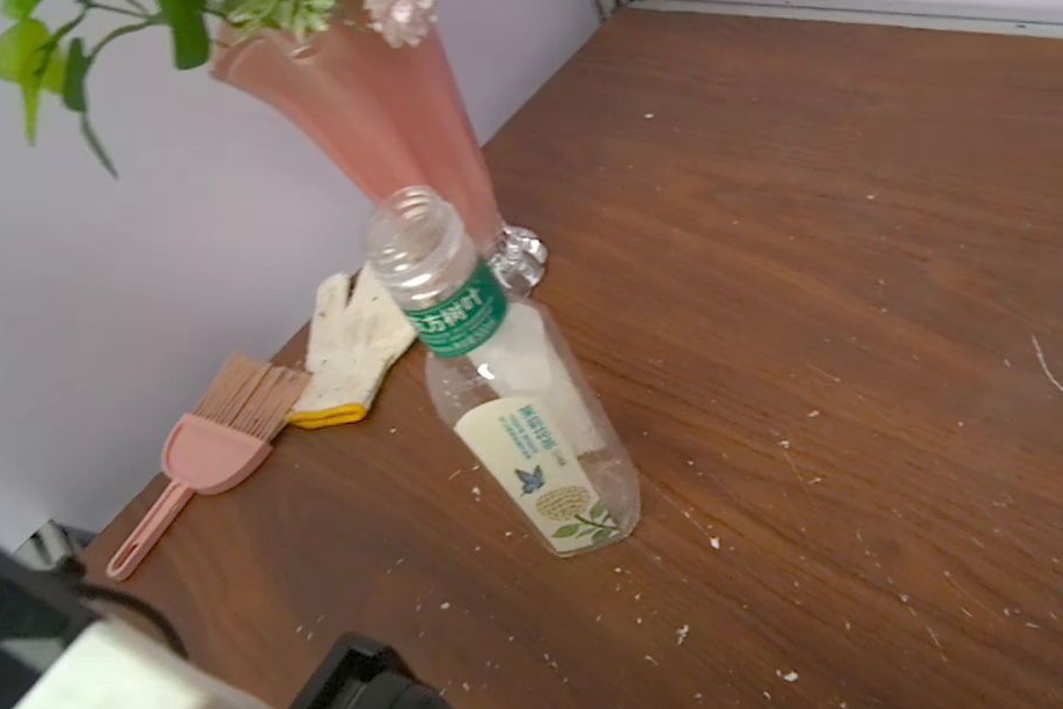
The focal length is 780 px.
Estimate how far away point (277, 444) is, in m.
0.603
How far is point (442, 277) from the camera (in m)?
0.313
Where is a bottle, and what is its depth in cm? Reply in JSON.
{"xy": [508, 388], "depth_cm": 34.8}
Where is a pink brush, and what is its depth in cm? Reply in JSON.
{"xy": [224, 437], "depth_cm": 61.3}
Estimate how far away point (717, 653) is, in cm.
38.0
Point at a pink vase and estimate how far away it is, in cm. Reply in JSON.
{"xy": [363, 94], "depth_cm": 43.6}
